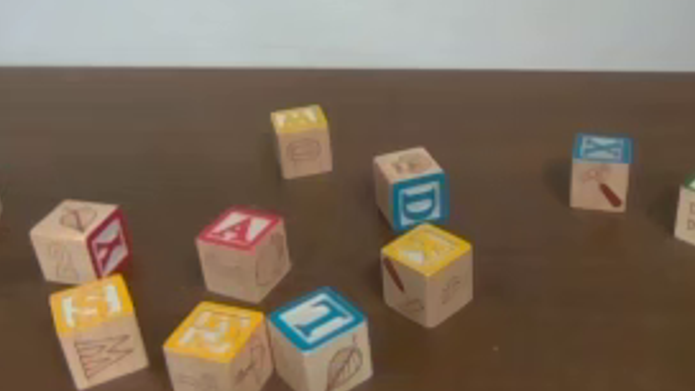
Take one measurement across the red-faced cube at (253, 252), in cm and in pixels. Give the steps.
Physical size ≈ 3.9 cm
Opposite edges: (202, 261), (285, 247)
Apparent size = √((285 − 202)² + (261 − 247)²) = 84 px
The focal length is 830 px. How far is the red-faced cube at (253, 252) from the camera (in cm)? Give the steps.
Depth = focal length × physical size ÷ apparent size = 830 × 3.9 ÷ 84 = 38.5 cm
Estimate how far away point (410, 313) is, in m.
0.379
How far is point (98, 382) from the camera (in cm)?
34.8
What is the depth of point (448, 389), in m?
0.341
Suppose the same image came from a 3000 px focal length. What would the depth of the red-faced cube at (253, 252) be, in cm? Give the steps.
Depth = focal length × physical size ÷ apparent size = 3000 × 3.9 ÷ 84 = 139.3 cm
